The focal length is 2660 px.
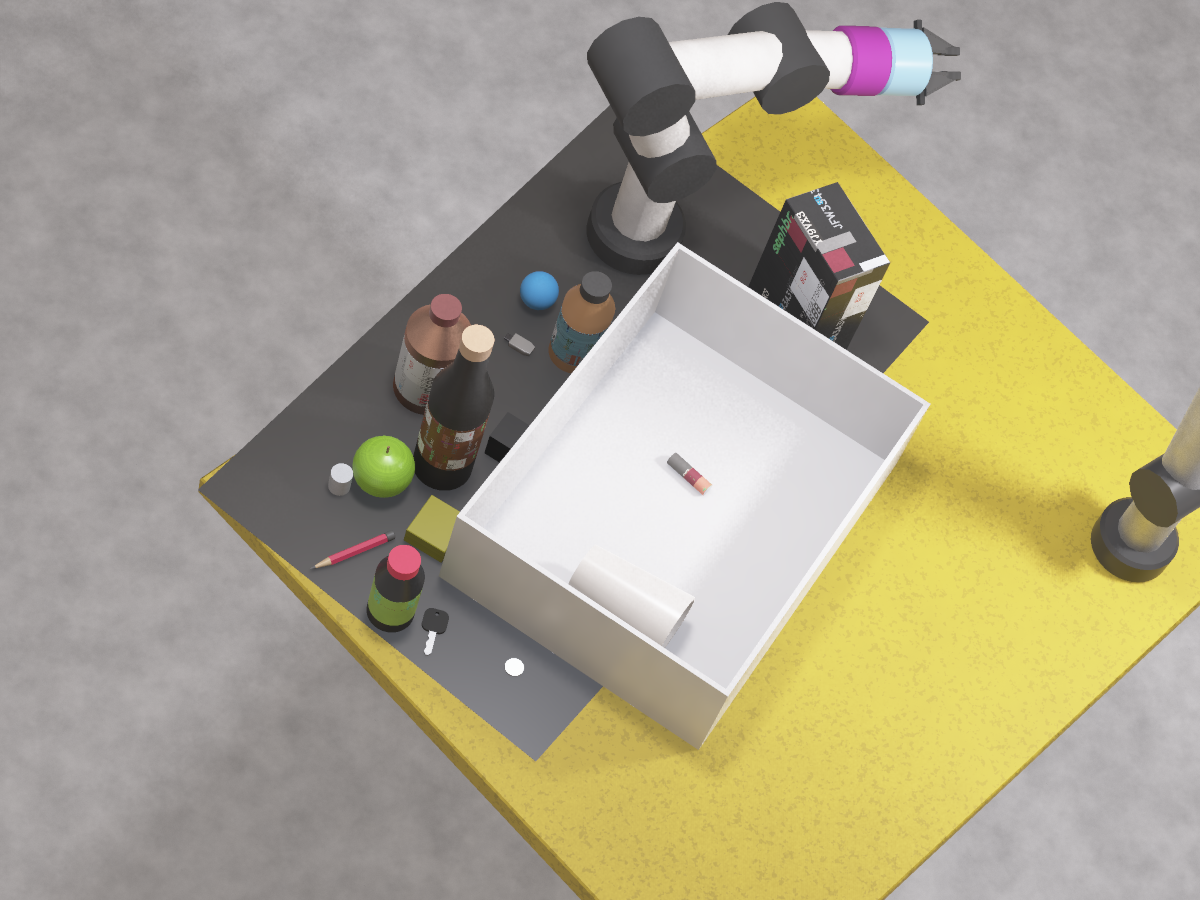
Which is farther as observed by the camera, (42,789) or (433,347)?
(42,789)

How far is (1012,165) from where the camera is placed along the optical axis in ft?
13.72

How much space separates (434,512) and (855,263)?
1.596ft

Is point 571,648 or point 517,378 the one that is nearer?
point 571,648

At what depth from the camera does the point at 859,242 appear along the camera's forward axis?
2.66 m

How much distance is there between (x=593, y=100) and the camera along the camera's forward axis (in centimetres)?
408.5

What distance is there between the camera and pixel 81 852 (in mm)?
3323

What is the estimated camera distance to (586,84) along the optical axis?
409.9 cm

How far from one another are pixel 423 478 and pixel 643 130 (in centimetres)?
40.1

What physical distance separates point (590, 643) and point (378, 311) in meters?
1.41

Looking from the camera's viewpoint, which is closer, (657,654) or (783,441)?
(657,654)

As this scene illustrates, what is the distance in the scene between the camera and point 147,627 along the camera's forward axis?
3.50 metres

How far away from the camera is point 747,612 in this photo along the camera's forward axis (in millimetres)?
2603

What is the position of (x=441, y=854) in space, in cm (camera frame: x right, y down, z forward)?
(-20.3, 51.9, 341.4)

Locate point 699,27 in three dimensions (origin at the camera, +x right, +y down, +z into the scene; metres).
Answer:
(0.157, -0.667, 4.201)

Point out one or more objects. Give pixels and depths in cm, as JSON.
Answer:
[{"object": "coin", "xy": [514, 667], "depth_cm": 252.4}, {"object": "battery", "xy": [689, 473], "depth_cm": 265.5}]

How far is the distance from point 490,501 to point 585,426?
17.6 cm

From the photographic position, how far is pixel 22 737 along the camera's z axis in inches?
133.24
